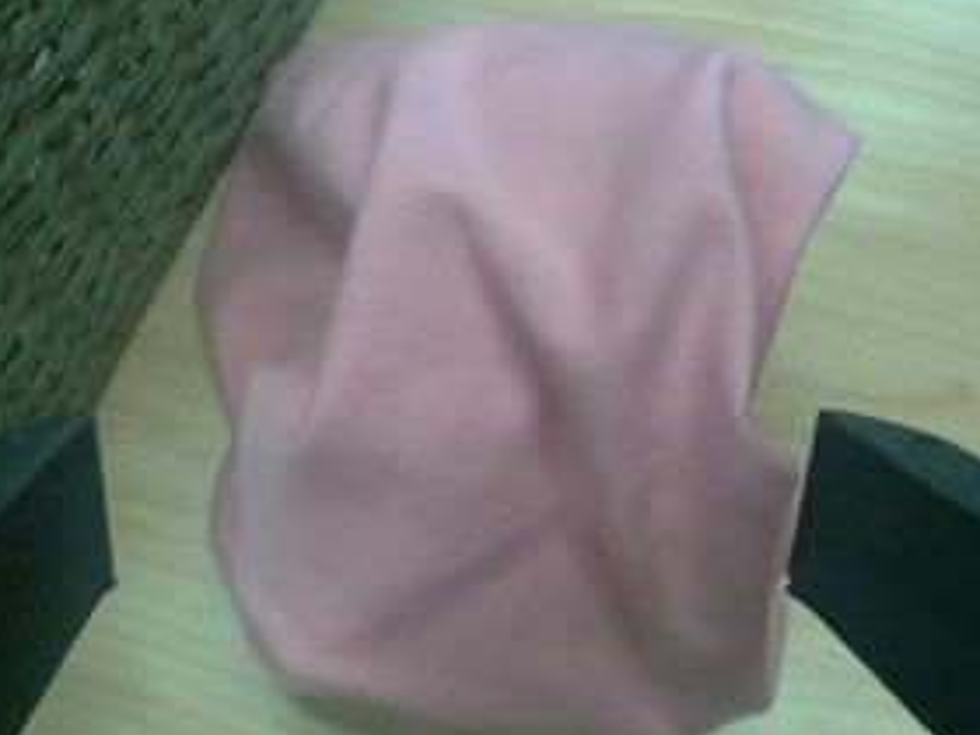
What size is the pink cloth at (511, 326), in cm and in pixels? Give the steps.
Real size ~ 12.6 cm
Endpoints: (452, 723), (556, 27)
Size in the image = sqrt((556 - 452)**2 + (723 - 27)**2) = 704 px
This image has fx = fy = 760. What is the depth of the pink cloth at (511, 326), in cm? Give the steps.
Depth = focal length * real size / size in the image = 760 * 12.6 / 704 = 13.6 cm
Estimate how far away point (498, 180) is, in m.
0.13
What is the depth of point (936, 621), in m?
0.07
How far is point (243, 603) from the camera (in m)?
0.13
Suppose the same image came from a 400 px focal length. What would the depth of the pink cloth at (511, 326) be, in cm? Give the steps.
Depth = focal length * real size / size in the image = 400 * 12.6 / 704 = 7.2 cm
